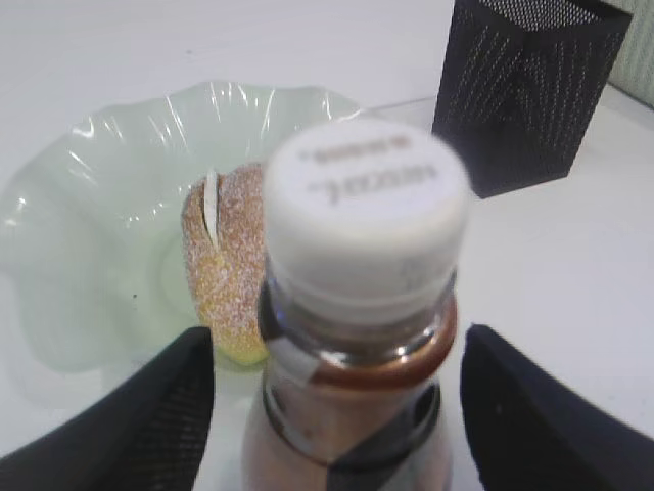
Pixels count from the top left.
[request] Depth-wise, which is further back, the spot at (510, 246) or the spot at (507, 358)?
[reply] The spot at (510, 246)
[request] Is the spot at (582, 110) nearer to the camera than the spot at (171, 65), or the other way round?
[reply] The spot at (582, 110)
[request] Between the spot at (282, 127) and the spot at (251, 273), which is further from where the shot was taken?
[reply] The spot at (282, 127)
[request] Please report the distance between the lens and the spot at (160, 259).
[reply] 287 mm
